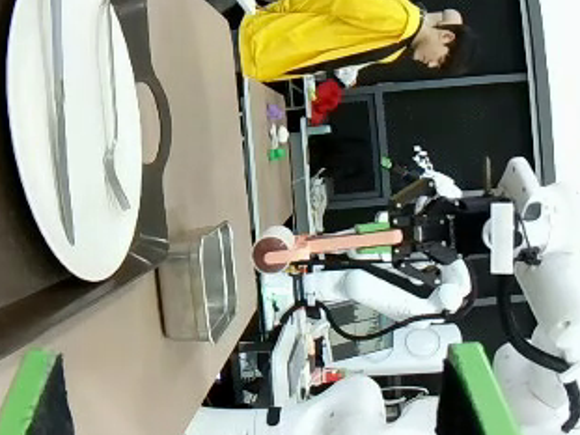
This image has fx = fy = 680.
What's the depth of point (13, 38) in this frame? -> 0.402 m
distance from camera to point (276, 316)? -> 2.411 m
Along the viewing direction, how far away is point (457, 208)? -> 0.791 m
